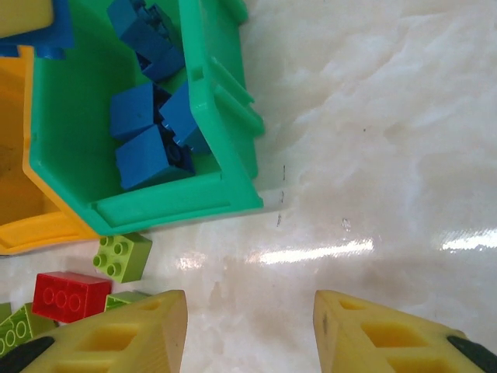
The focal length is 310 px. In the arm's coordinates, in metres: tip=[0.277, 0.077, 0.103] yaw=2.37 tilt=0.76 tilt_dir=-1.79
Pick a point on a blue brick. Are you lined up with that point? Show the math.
Blue brick: at (149, 159)
Where the gripper would land, going straight down: (321, 277)
Offset right in the image ≈ -0.098 m
Offset up in the image ≈ 0.072 m
Image right, in the arm's axes = (cos(yaw), sin(yaw)) = (cos(2.37), sin(2.37)) = (-0.717, 0.697)
Image up, in the arm's axes = (-sin(yaw), cos(yaw)) = (-0.697, -0.717)
Move = offset right * image right + offset up * image up = -0.098 * (-0.717, 0.697) + 0.072 * (-0.697, -0.717) = (0.020, -0.120) m
Goal = tip + move = (0.277, 0.077) + (0.020, -0.120) = (0.297, -0.043) m
Distance to move = sqrt(0.020^2 + (-0.120)^2) = 0.122 m
Lined up (within 0.02 m)? 0.122 >= 0.02, so no
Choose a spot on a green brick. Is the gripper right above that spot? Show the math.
Green brick: at (121, 258)
Where the gripper would land, going straight down: (321, 277)
Offset right in the image ≈ -0.137 m
Offset up in the image ≈ 0.009 m
Image right, in the arm's axes = (cos(yaw), sin(yaw)) = (cos(2.37), sin(2.37)) = (-0.717, 0.697)
Image up, in the arm's axes = (-sin(yaw), cos(yaw)) = (-0.697, -0.717)
Move = offset right * image right + offset up * image up = -0.137 * (-0.717, 0.697) + 0.009 * (-0.697, -0.717) = (0.092, -0.102) m
Goal = tip + move = (0.277, 0.077) + (0.092, -0.102) = (0.369, -0.025) m
Distance to move = sqrt(0.092^2 + (-0.102)^2) = 0.137 m
Lined up (within 0.02 m)? 0.137 >= 0.02, so no
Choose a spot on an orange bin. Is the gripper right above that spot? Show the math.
Orange bin: at (33, 223)
Where the gripper would land, going straight down: (321, 277)
Offset right in the image ≈ -0.200 m
Offset up in the image ≈ 0.034 m
Image right, in the arm's axes = (cos(yaw), sin(yaw)) = (cos(2.37), sin(2.37)) = (-0.717, 0.697)
Image up, in the arm's axes = (-sin(yaw), cos(yaw)) = (-0.697, -0.717)
Move = offset right * image right + offset up * image up = -0.200 * (-0.717, 0.697) + 0.034 * (-0.697, -0.717) = (0.120, -0.164) m
Goal = tip + move = (0.277, 0.077) + (0.120, -0.164) = (0.397, -0.087) m
Distance to move = sqrt(0.120^2 + (-0.164)^2) = 0.203 m
Lined up (within 0.02 m)? 0.203 >= 0.02, so no
